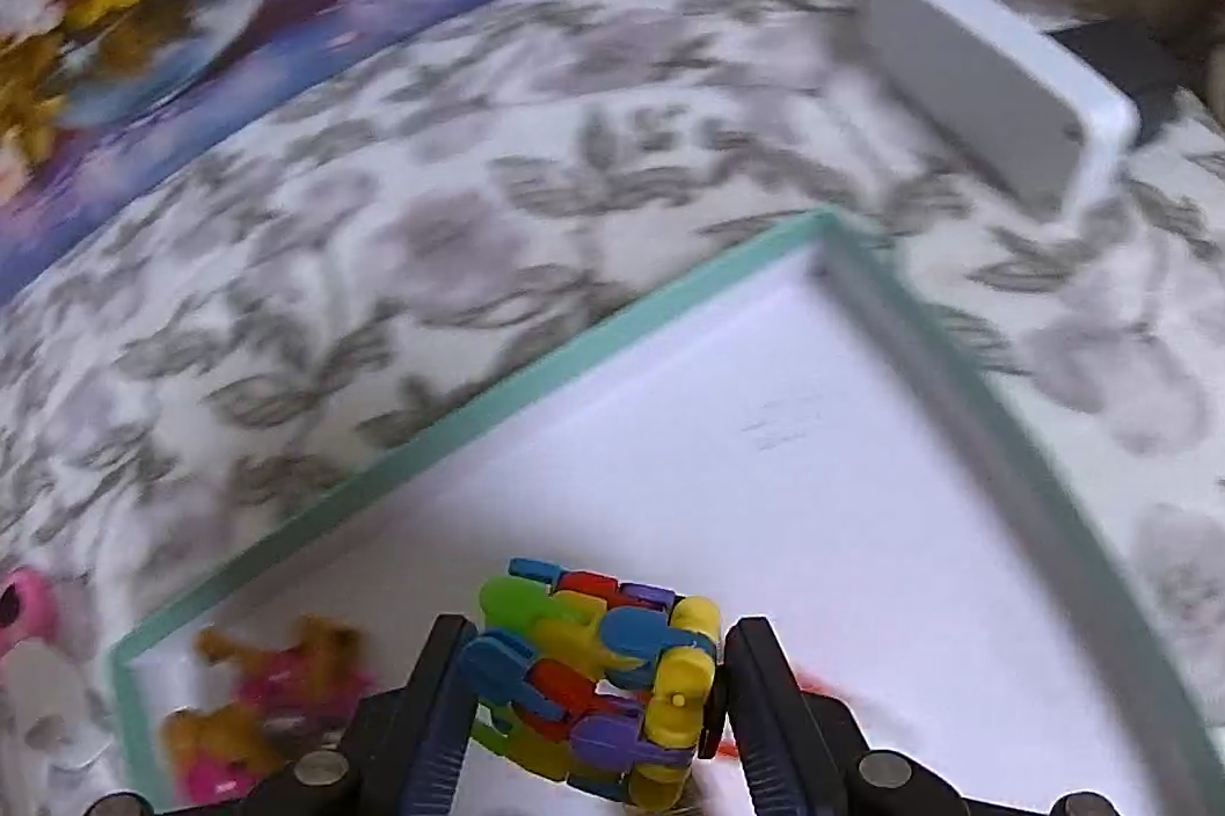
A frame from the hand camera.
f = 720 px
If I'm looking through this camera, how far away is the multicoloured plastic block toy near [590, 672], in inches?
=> 4.2 inches.
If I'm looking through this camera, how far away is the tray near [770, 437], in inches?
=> 8.0 inches.
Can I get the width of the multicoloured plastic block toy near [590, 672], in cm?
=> 3.8 centimetres.
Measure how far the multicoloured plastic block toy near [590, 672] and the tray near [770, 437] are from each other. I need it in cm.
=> 11.5 centimetres.
